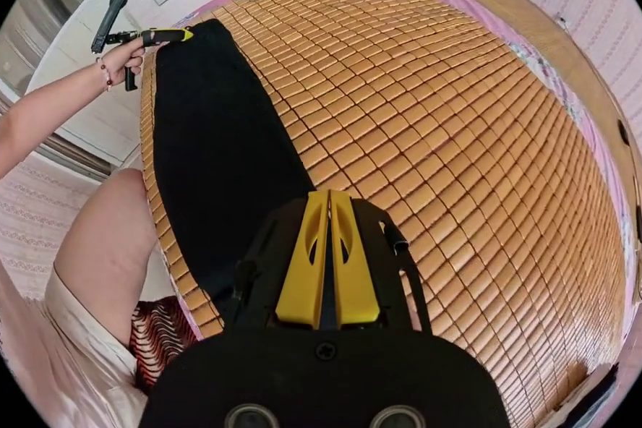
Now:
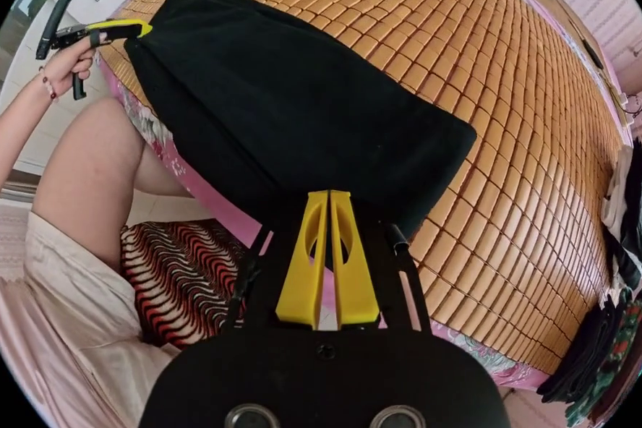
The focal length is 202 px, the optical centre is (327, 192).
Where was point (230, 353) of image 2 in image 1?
on the gripper
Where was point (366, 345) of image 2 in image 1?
on the gripper
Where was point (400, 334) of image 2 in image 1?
on the gripper
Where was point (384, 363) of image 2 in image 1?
on the gripper
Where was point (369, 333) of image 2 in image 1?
on the gripper
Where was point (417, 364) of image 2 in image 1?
on the gripper
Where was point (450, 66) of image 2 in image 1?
[486, 325]
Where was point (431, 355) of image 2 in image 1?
on the gripper
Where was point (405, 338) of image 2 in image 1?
on the gripper
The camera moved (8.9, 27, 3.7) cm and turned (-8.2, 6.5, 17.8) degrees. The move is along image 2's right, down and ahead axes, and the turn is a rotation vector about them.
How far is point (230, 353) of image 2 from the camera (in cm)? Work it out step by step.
Match in image 1: it moves with the camera, so can't triangulate
Depth by eye ~ 4.1 cm
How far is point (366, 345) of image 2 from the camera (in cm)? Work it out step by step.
Match in image 1: it moves with the camera, so can't triangulate
Depth by eye ~ 4.5 cm
